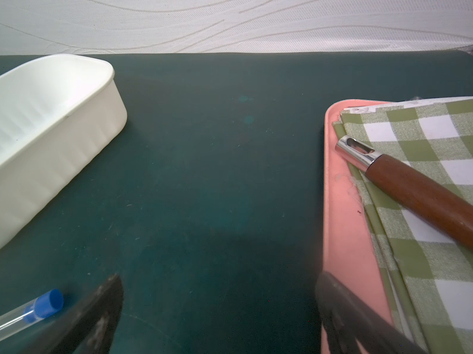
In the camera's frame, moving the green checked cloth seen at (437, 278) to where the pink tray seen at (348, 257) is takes 4.9cm left, 0.8cm up and 1.5cm forward.
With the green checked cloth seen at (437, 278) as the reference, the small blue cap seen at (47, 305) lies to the left in the picture.
